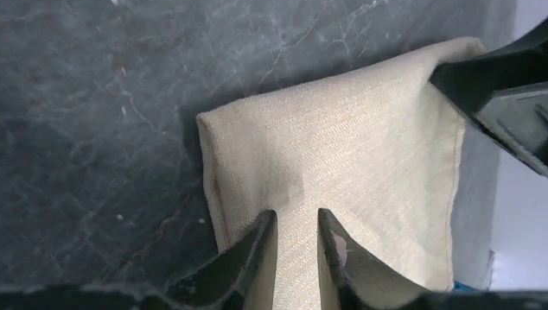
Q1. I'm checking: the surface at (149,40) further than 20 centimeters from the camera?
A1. No.

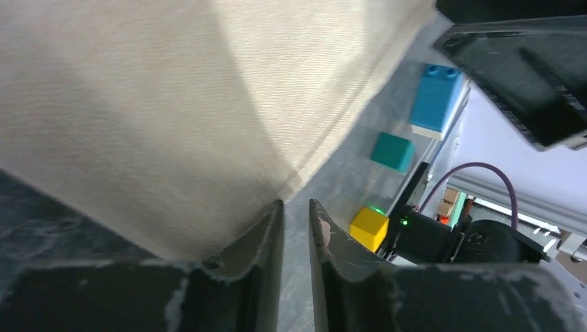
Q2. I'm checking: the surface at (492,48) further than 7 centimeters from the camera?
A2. Yes.

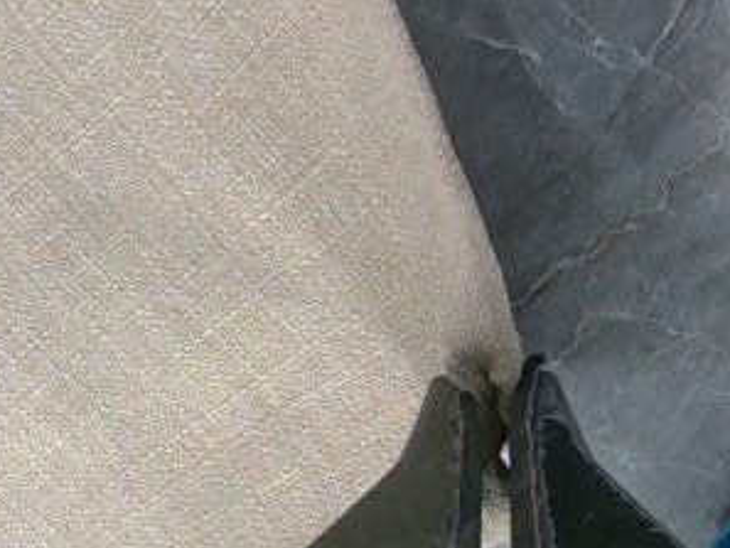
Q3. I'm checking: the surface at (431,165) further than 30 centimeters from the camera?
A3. No.

